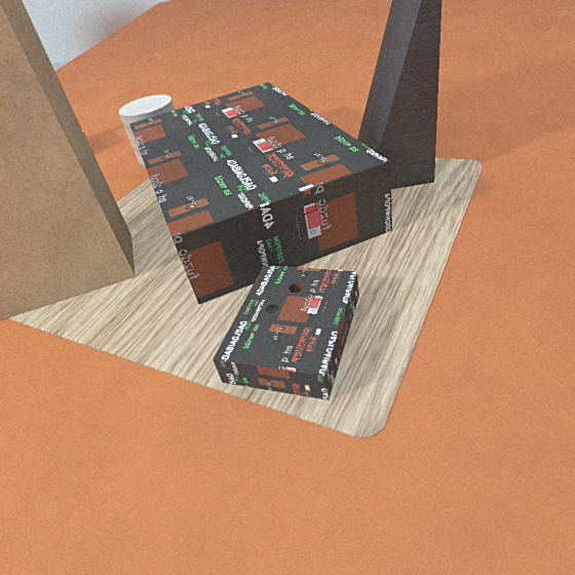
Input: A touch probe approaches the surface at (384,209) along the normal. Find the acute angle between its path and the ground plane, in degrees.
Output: Around 0°.
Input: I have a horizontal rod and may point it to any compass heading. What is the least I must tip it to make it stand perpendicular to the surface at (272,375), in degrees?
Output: Around 0°.
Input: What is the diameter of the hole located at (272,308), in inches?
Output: Around 0.3 inches.
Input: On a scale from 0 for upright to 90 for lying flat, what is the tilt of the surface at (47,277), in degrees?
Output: Around 0°.
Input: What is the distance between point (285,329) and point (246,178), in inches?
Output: Around 4.5 inches.
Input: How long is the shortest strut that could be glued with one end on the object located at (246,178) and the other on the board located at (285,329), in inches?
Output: Around 0.4 inches.
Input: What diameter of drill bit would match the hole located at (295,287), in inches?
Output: Around 0.3 inches.
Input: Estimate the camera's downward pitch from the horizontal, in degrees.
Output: Around 40°.
